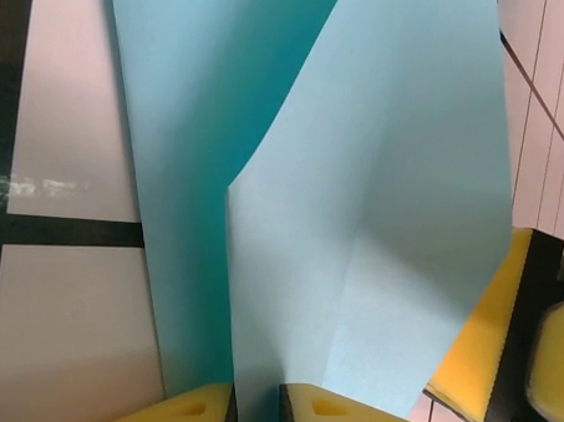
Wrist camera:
Q: Give me the depth of the spot at (55,279). Measure in millimetres.
A: roughly 67 mm
Q: Estimate the extra distance from the camera to the spot at (458,351) compared with the spot at (98,276). Measure in millimetres.
A: roughly 64 mm
Q: The spot at (37,281) is how far from the camera? Measure in millimetres.
A: roughly 65 mm
Q: Measured from the camera, is the spot at (122,316) farther than the spot at (421,417)?
A: no
Q: What distance separates the spot at (87,146) from the camera? Measure in millimetres.
A: roughly 69 mm
Q: How far are the spot at (458,351) and the spot at (37,281) from each other? Measure in millimetres.
A: roughly 113 mm
